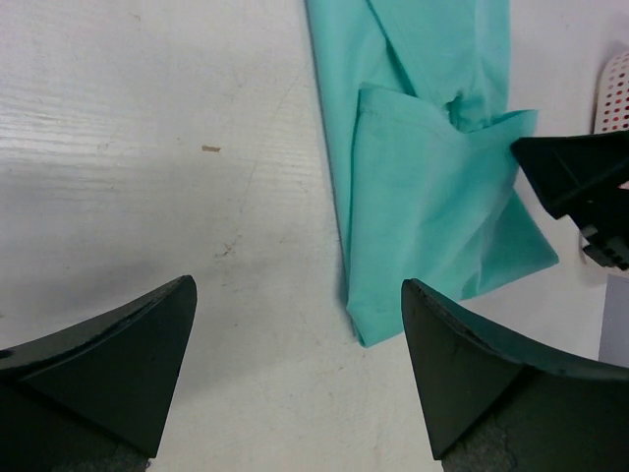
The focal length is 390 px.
The distance between the camera and point (428,248) comes out to 29.5 cm.
The distance between the lens and point (322,22) is 23.4 cm.
Point (316,369) appears at a camera distance of 27.5 cm.
The distance between the camera and point (485,142) comes out to 31.8 cm.
From the viewpoint of this photo, point (37,90) is 16.1 cm away.
